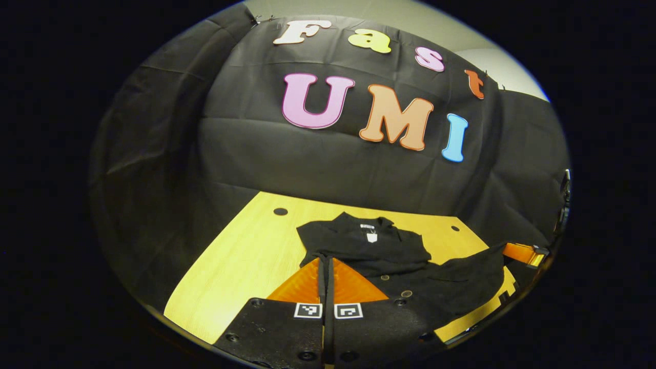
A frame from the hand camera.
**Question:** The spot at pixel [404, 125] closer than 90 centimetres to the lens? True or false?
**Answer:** True

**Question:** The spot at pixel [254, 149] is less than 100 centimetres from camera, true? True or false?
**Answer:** True

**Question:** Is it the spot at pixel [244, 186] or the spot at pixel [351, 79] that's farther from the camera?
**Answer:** spot at pixel [244, 186]

